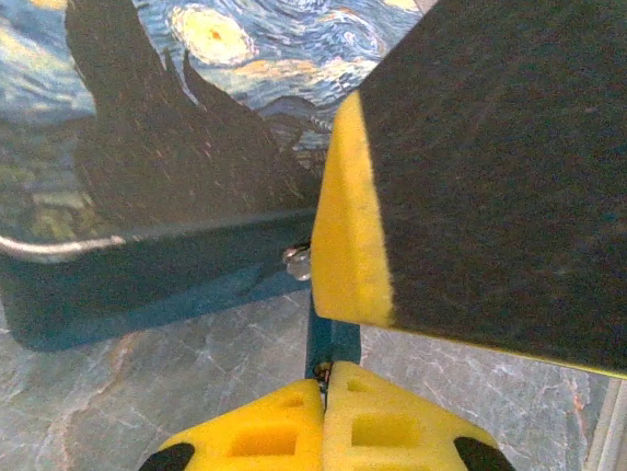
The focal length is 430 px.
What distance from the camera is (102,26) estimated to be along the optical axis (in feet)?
0.336

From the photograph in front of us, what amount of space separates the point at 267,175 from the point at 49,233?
0.158 ft

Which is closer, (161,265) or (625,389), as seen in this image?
(161,265)

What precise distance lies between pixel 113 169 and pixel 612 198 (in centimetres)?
8.5

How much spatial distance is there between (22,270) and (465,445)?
0.079 m

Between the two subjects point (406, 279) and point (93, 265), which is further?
point (93, 265)

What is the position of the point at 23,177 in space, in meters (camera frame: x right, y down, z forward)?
(-0.053, -0.011, 0.079)

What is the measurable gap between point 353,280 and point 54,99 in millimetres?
75

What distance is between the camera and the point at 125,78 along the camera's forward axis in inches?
3.90

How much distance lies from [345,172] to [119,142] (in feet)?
0.183

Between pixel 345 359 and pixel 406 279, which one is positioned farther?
pixel 345 359

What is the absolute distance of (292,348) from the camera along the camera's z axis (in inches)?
6.66

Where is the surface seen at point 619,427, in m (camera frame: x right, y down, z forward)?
(0.171, 0.107, 0.236)

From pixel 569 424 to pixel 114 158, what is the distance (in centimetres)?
24.5

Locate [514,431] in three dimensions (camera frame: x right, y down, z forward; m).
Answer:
(0.095, 0.092, 0.200)

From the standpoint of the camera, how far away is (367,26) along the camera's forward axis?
0.531 feet

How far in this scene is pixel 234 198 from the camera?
0.098m

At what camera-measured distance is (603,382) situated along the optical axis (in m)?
0.248

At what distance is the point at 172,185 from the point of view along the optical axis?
0.092 m

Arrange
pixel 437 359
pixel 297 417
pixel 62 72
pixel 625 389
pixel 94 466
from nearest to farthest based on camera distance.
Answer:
pixel 297 417
pixel 62 72
pixel 94 466
pixel 437 359
pixel 625 389

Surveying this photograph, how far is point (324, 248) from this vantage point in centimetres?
7.3

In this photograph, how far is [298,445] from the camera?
2.54 inches

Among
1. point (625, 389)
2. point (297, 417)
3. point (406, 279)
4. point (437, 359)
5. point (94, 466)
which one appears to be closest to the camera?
point (406, 279)
